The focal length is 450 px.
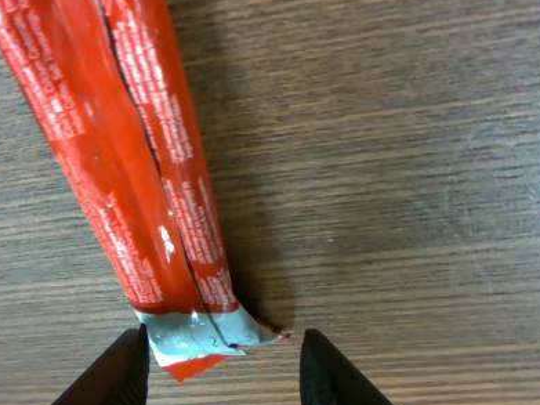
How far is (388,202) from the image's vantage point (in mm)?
93

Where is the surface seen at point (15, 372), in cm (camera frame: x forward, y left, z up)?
(13.2, 7.8, -5.2)

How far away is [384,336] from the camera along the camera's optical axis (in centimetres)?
11.8

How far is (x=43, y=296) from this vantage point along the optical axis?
11.1 centimetres

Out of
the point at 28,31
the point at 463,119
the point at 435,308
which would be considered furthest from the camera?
the point at 435,308

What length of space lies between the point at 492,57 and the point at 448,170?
22mm

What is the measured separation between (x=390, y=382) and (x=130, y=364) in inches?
3.17

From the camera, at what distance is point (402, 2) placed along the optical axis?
0.071 meters

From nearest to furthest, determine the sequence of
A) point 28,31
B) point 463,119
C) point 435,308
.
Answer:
1. point 28,31
2. point 463,119
3. point 435,308

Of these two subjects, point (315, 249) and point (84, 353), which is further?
point (84, 353)

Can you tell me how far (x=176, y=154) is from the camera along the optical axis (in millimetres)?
75

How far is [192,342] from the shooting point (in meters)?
0.097

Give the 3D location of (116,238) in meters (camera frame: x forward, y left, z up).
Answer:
(0.083, 0.029, -0.007)

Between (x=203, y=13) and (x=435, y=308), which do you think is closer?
(x=203, y=13)

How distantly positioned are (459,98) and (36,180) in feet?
0.275

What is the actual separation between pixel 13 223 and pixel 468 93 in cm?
9.7

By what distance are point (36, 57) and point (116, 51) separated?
0.042 feet

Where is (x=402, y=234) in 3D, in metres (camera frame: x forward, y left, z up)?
(0.098, -0.028, -0.007)

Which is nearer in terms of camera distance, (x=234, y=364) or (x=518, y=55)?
(x=518, y=55)

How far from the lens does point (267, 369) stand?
12.7 centimetres

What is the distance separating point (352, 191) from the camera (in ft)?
0.301

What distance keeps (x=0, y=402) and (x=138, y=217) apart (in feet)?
0.361

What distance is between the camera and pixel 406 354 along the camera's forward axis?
0.122 meters
